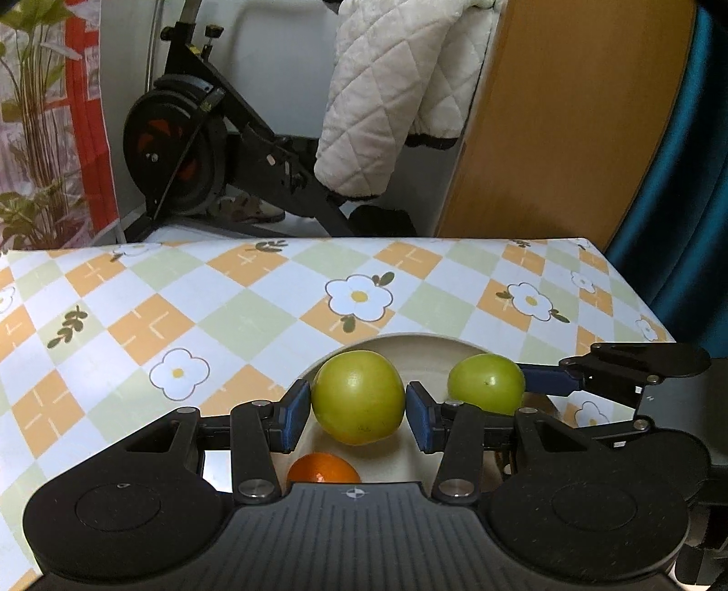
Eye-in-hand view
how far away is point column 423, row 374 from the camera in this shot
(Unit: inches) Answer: 8.9 in.
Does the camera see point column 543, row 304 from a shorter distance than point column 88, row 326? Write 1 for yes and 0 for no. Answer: 0
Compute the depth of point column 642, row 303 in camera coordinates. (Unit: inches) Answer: 14.7 in.
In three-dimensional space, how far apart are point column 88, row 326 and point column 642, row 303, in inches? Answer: 26.4 in.
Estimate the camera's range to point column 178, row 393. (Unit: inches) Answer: 7.8 in.
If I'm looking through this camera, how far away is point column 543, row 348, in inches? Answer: 11.0 in.
